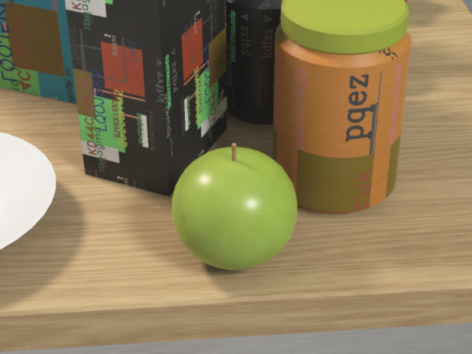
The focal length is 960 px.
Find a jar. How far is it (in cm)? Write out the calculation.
Pixel: (340, 99)
Opposite edges: (273, 105), (403, 107)
Apparent size = √((403 − 273)² + (107 − 105)²) = 130 px
True size ≈ 7.6 cm
Depth = focal length × true size ÷ apparent size = 960 × 7.6 ÷ 130 = 56.1 cm
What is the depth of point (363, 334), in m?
1.387
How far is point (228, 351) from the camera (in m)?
1.360
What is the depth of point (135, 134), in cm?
58.5
